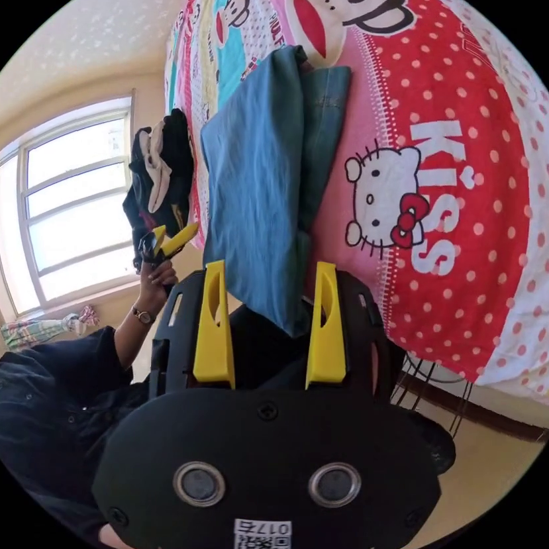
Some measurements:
Question: Point (386, 133) is how far from the camera?
Answer: 9.0cm

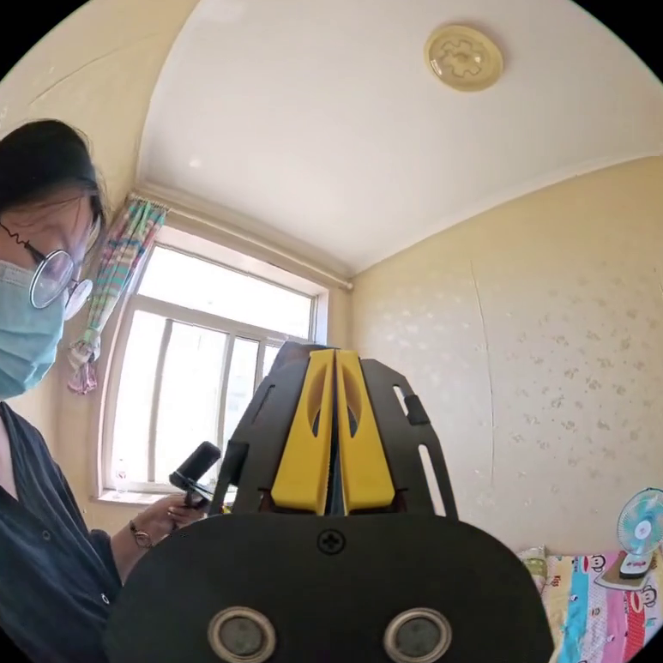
Question: Point (475, 453) is how far from the camera?
Answer: 125.6cm

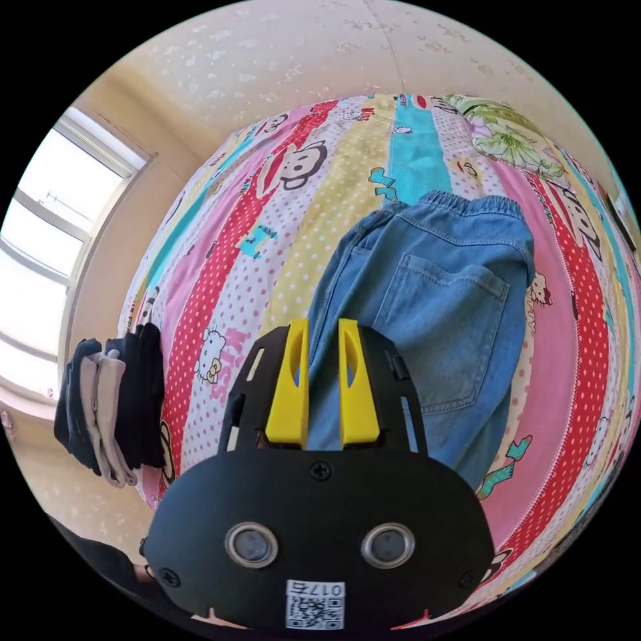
Question: Point (262, 407) is how far from the camera?
Answer: 6.8cm

